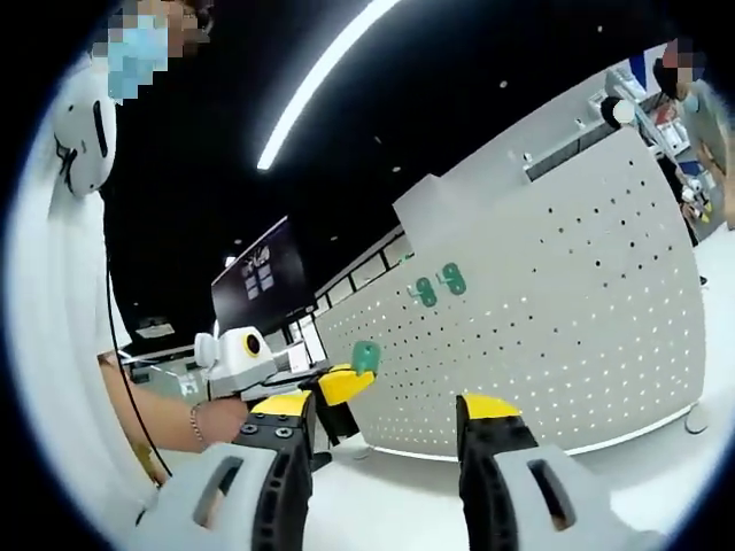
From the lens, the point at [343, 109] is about 1.82 meters away.
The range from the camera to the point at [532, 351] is 0.25 meters.
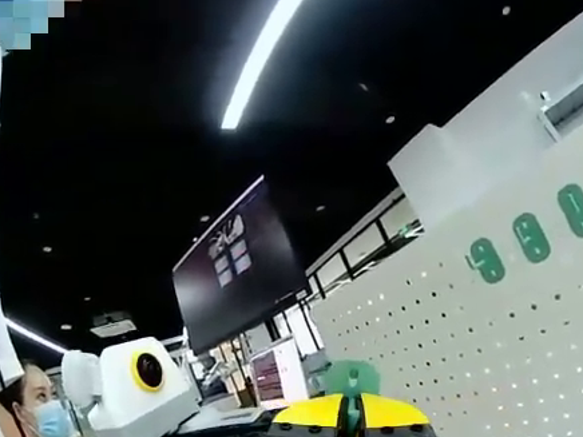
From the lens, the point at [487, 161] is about 2.22 meters away.
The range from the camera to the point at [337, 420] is 0.07 meters.
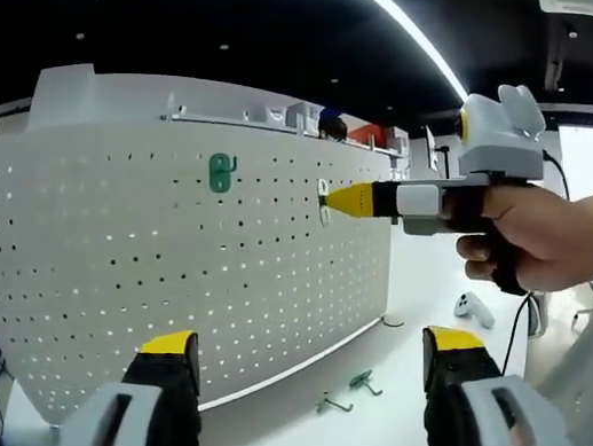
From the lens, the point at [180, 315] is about 0.24 meters away.
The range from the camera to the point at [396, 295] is 0.63 meters.
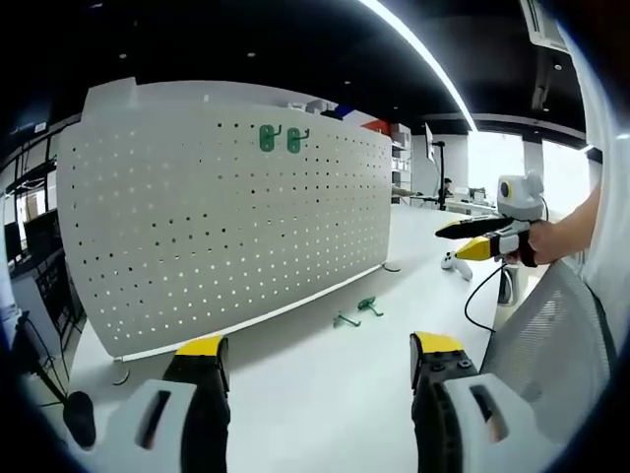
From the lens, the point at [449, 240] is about 0.82 meters away.
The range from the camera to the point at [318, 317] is 0.38 meters.
